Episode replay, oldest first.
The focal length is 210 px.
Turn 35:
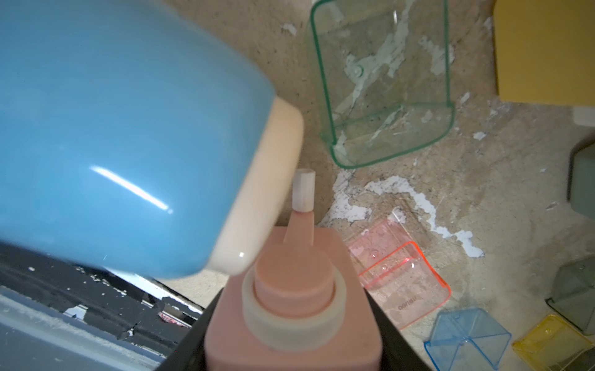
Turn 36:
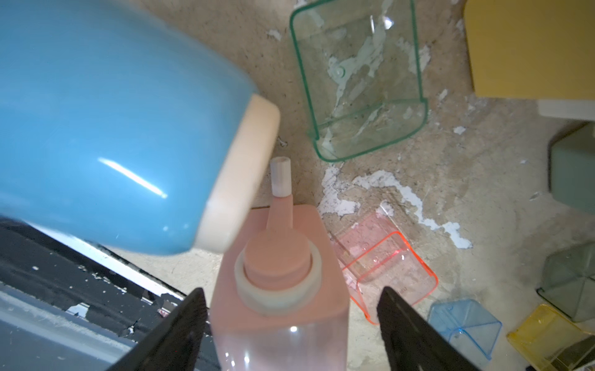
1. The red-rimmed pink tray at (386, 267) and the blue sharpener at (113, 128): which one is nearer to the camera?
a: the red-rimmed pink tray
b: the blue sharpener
b
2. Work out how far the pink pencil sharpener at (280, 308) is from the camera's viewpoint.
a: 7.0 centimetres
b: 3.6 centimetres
a
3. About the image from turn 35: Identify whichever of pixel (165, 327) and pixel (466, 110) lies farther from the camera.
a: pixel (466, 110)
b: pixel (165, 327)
b
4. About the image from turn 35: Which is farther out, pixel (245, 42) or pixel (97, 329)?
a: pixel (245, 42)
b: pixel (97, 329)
b
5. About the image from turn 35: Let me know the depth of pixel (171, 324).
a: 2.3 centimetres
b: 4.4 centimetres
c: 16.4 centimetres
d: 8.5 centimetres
c
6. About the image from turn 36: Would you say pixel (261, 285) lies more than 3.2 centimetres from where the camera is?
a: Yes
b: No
a
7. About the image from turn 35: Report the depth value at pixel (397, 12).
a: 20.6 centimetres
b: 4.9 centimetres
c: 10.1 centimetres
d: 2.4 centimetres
c
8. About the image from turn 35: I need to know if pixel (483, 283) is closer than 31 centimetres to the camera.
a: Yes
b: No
a
